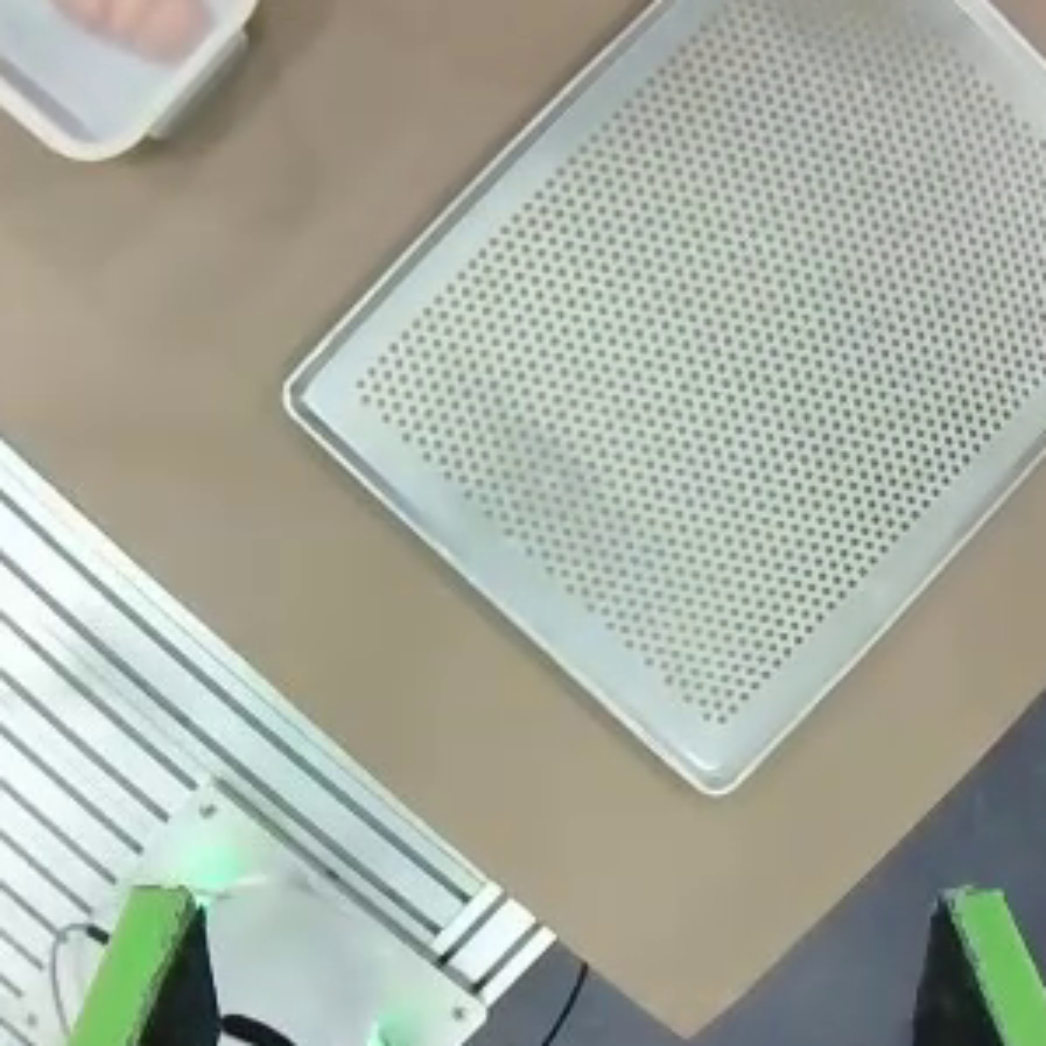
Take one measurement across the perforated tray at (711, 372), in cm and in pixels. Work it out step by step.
Actual size ≈ 30.6 cm
Edge pixels: (542, 116), (976, 522)
Apparent size = √((976 − 542)² + (522 − 116)²) = 594 px
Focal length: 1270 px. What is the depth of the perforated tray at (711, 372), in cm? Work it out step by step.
Depth = focal length × actual size ÷ apparent size = 1270 × 30.6 ÷ 594 = 65.4 cm
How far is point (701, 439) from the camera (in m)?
0.631
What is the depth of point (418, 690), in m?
0.641
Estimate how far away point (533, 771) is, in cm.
64.9
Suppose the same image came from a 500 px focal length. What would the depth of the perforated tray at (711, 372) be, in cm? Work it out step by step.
Depth = focal length × actual size ÷ apparent size = 500 × 30.6 ÷ 594 = 25.8 cm
